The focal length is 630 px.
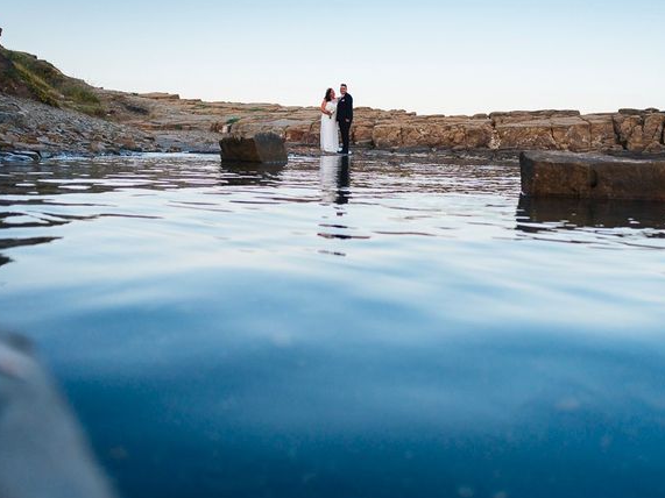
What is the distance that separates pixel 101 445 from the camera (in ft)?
3.40

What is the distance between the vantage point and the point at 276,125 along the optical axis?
1525 inches

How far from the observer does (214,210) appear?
4.77 metres

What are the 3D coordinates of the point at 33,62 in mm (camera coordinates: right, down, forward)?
(-14620, -9135, 31021)

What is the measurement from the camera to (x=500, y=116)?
40.1m

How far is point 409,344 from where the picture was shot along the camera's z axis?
1.61 m

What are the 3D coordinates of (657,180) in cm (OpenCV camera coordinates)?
(354, -74, 679)

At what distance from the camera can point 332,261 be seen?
2.80 meters

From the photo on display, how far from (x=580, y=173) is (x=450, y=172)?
6.73 m

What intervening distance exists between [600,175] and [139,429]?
6708mm

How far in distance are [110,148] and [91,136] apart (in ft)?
5.11

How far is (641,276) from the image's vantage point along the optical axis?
2.75 metres

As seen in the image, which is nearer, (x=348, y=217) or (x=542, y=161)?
(x=348, y=217)

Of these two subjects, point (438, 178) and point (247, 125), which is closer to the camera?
point (438, 178)

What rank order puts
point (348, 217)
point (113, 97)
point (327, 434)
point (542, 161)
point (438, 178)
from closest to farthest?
point (327, 434) < point (348, 217) < point (542, 161) < point (438, 178) < point (113, 97)

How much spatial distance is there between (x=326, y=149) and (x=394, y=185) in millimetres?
12539

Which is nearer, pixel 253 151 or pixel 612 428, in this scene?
pixel 612 428

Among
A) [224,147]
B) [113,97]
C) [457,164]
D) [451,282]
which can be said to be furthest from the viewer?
[113,97]

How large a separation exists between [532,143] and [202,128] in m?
19.5

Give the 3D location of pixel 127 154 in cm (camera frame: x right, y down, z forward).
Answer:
(-453, -210, 1399)

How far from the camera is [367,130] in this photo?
37004 mm

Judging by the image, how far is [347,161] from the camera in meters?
16.5

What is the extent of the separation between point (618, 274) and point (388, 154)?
928 inches
